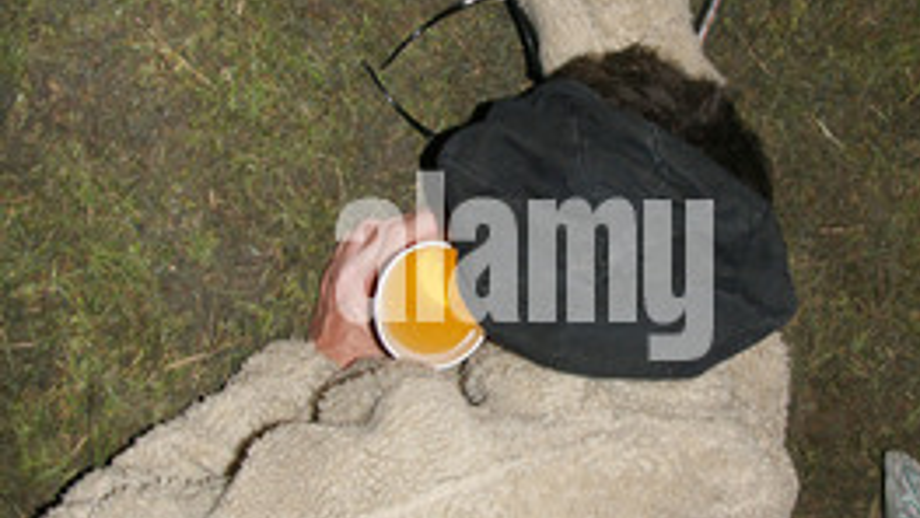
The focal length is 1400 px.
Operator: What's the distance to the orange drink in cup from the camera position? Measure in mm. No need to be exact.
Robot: 998
